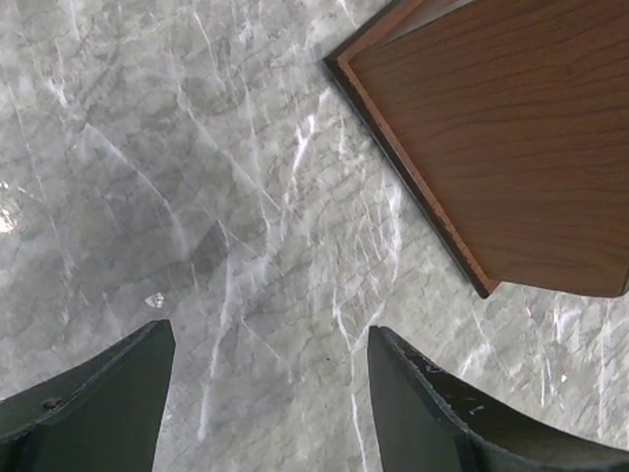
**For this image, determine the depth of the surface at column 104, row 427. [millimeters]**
Roughly 94 millimeters.

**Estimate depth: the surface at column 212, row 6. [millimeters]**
Roughly 226 millimeters.

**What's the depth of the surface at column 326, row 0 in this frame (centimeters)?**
Roughly 24.9 centimeters.

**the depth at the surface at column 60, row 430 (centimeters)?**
Roughly 7.6 centimeters.

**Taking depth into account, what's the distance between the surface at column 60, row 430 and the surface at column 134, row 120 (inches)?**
Roughly 6.3 inches.

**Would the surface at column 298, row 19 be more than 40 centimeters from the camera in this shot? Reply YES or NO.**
NO.

